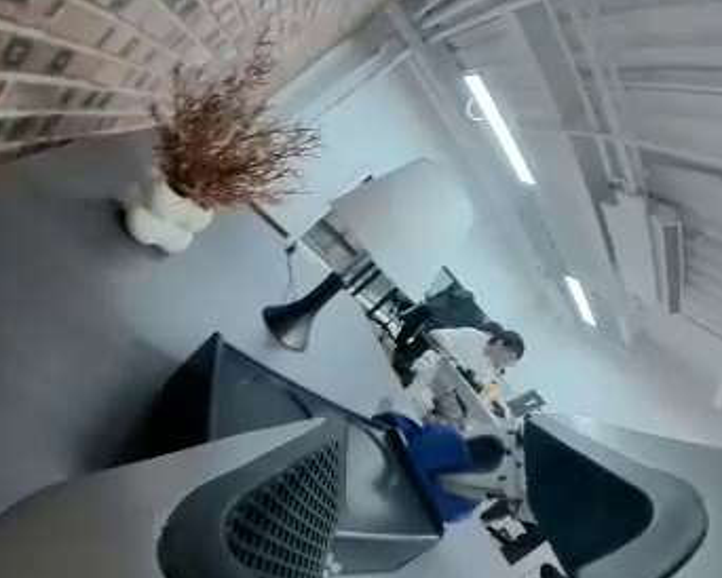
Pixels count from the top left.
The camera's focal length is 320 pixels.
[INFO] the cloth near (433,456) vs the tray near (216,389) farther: the cloth
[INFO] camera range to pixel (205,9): 19.9 inches
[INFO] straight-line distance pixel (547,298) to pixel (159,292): 183.8 inches
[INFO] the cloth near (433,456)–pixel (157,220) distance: 17.5 inches
